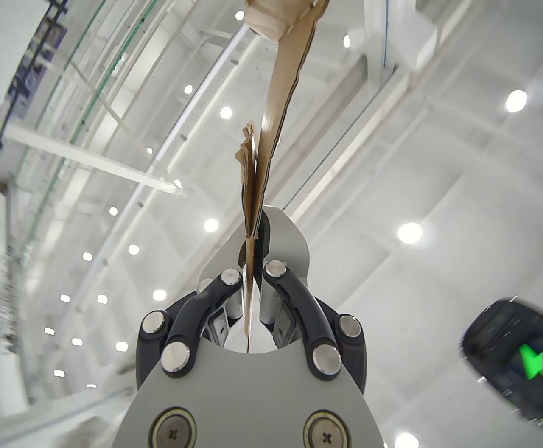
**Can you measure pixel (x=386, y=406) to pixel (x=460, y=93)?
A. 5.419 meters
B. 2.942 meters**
A

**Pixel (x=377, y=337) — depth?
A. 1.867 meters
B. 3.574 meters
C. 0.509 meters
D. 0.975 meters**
B

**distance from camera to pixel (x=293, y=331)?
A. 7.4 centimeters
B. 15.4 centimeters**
A

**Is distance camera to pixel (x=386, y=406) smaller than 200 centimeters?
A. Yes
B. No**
B

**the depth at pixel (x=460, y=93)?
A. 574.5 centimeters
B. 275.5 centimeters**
B

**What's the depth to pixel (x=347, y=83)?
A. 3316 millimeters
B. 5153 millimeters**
A

